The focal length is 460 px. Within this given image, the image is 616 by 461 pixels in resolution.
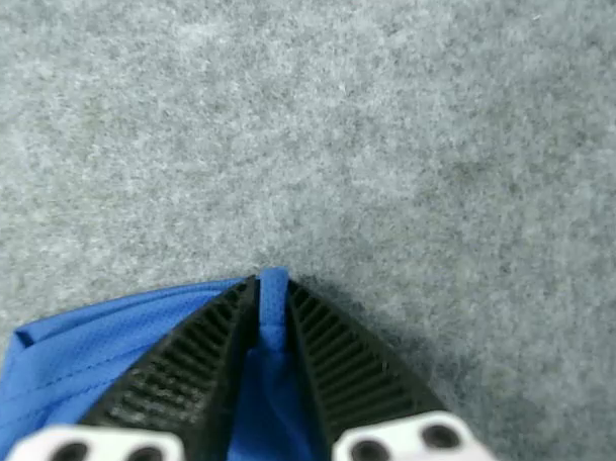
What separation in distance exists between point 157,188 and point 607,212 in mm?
122

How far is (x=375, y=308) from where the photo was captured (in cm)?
12.6

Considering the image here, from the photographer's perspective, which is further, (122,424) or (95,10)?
(95,10)

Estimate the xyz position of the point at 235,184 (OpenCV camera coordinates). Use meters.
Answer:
(-0.021, -0.013, 0.131)

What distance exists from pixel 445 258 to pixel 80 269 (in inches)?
4.12

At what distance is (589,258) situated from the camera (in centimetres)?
12.0

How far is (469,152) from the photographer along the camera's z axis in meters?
0.124

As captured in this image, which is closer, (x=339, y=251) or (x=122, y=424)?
(x=122, y=424)

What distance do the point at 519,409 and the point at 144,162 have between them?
123 mm

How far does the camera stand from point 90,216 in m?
0.136

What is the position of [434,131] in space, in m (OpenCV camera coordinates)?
(0.034, -0.027, 0.125)

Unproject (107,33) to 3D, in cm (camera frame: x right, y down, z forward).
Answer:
(-6.0, -5.9, 13.8)

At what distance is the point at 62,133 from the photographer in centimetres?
13.8

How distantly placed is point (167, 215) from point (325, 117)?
2.10 inches

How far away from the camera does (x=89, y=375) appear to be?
124 millimetres

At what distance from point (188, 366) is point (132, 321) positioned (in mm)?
39

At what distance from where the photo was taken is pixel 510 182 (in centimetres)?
12.3

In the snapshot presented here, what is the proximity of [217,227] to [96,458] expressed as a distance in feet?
0.231

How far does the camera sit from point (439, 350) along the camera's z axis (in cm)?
12.3

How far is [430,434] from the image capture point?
78mm
